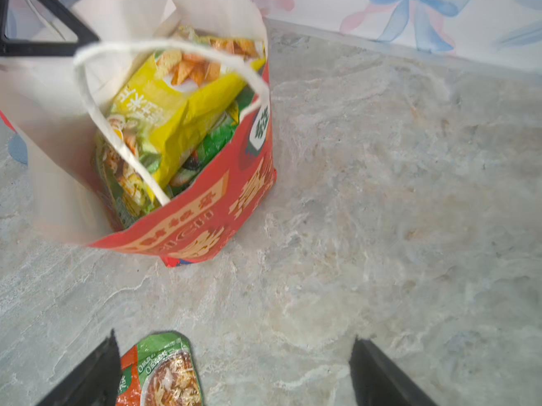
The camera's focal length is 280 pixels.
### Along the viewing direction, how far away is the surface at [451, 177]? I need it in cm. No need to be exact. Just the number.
42

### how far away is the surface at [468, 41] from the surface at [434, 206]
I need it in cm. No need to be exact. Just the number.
28

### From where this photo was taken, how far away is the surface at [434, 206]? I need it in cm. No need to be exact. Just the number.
41

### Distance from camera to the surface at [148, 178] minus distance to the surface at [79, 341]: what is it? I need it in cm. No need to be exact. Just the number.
-17

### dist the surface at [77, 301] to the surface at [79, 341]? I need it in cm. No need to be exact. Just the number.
5

